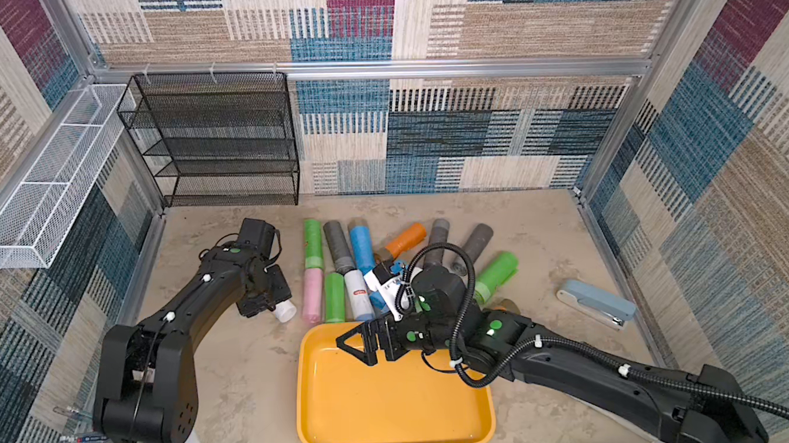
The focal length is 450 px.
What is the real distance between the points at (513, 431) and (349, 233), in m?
0.570
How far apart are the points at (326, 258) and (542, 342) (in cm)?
63.3
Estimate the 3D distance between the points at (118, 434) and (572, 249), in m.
1.045
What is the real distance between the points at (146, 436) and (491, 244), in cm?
87.9
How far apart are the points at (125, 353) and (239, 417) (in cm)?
44.7
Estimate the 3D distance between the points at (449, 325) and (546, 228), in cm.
68.4
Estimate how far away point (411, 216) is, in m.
1.199
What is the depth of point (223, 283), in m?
0.615
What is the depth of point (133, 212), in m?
1.149
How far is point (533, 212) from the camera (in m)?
1.211
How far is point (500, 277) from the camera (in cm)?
104.0
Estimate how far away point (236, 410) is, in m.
0.874
